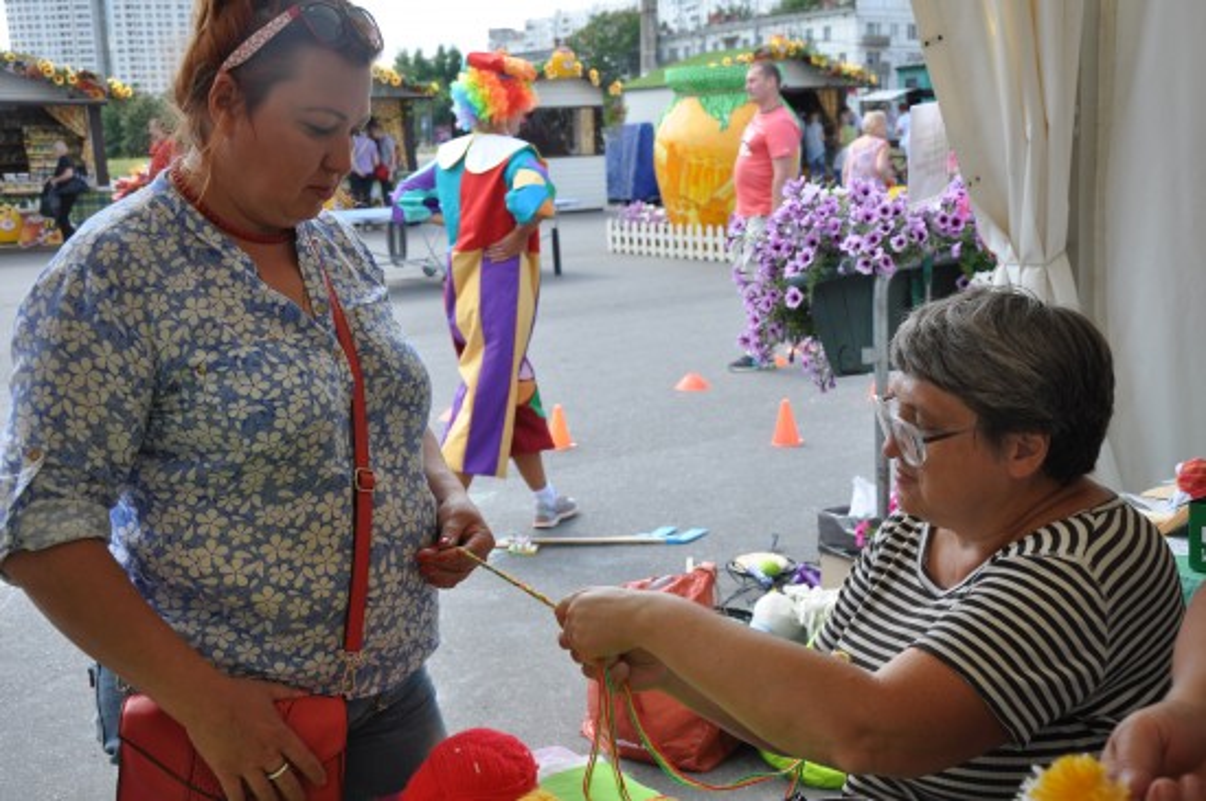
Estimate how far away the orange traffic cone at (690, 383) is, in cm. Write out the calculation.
Endpoints: (674, 386), (710, 385)
True size ≈ 23.6 cm
Apparent size = √((710 − 674)² + (386 − 385)²) = 36 px
Focal length ≈ 1280 px
Depth = focal length × true size / apparent size = 1280 × 23.6 / 36 = 839.1 cm
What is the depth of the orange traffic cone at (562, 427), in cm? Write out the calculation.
Endpoints: (553, 406), (567, 450)
True size ≈ 25.7 cm
Apparent size = √((567 − 553)² + (450 − 406)²) = 46 px
Depth = focal length × true size / apparent size = 1280 × 25.7 / 46 = 715.1 cm
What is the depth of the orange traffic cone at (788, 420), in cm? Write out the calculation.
Endpoints: (786, 398), (786, 448)
True size ≈ 27.4 cm
Apparent size = 448 − 398 = 50 px
Depth = focal length × true size / apparent size = 1280 × 27.4 / 50 = 701.4 cm
